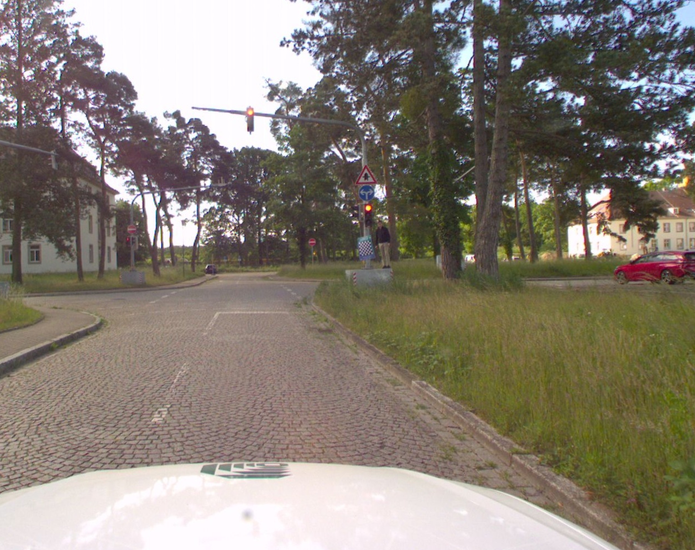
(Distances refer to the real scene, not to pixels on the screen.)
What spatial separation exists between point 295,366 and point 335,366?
0.64m

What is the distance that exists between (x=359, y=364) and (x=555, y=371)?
3.56 metres

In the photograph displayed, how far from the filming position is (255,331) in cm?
1184

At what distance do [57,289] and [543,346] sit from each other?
31.6 m

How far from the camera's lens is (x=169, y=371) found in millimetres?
7266

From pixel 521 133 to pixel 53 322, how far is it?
18791mm

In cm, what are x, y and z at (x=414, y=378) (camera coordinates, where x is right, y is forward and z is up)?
(77, 733, -132)

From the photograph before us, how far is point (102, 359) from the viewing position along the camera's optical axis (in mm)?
8222

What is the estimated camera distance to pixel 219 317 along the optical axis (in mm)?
14387

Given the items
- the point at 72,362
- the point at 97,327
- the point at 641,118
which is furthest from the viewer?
the point at 641,118

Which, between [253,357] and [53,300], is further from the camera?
[53,300]

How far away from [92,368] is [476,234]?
15.9m

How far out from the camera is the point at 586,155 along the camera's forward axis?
21444 millimetres

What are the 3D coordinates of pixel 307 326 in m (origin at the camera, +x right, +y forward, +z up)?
(-1.10, 13.31, -1.24)

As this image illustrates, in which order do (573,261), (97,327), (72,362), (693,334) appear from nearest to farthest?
(693,334) < (72,362) < (97,327) < (573,261)

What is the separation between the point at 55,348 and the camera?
384 inches

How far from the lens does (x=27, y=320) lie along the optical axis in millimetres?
12767

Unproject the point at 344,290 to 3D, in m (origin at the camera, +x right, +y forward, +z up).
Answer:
(-0.24, 16.29, -0.46)

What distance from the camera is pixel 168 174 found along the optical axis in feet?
131

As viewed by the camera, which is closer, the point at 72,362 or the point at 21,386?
the point at 21,386

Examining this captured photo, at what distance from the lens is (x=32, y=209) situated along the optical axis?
30.8 metres

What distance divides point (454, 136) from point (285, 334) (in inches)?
635

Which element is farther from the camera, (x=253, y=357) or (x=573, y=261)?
(x=573, y=261)
